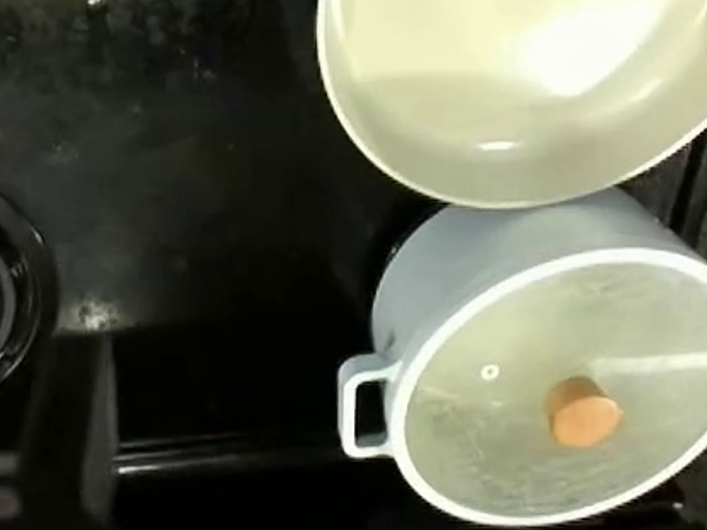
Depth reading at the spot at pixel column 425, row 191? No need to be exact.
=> ~78 cm
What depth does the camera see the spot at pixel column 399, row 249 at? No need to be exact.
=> ~87 cm
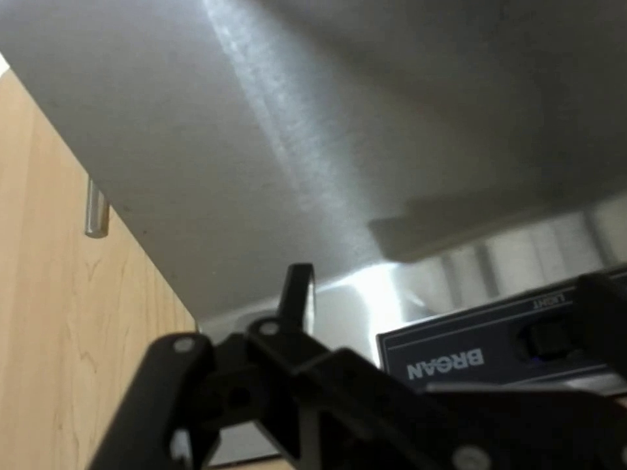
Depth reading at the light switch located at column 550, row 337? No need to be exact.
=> ~16 cm
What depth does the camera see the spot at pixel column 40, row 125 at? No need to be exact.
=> ~41 cm
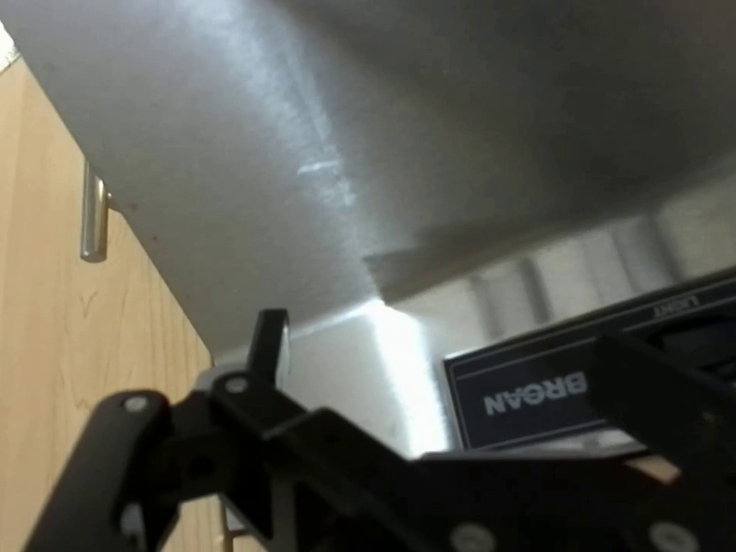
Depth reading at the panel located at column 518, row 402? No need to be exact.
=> ~17 cm
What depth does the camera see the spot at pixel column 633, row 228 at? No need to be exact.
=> ~17 cm
